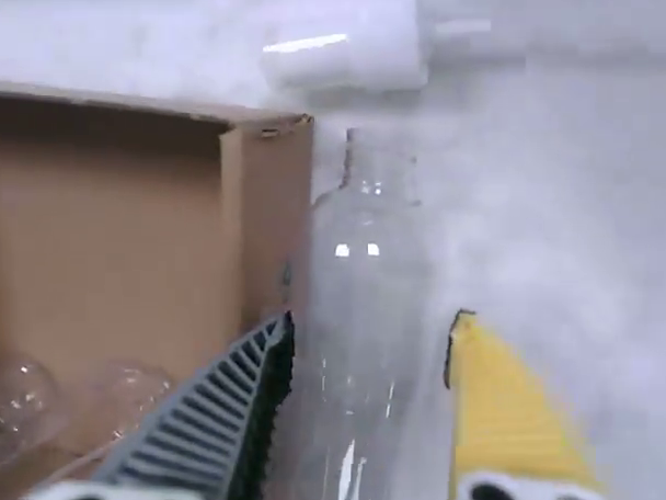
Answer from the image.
Find an uncapped bottle. Give the pixel, then the depth in inches.
Answer: x=368, y=242, 7 inches
what depth is pixel x=159, y=60 at
Round it. Answer in a sentence.
Answer: Pixel x=159, y=60 has a depth from the camera of 7 inches.
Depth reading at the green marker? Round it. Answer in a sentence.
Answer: I can't answer that: there isn't a green marker in the photo.
Locate the box with one point.
Answer: x=148, y=242
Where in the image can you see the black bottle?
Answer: I can't tell, because I don't see any black bottle.
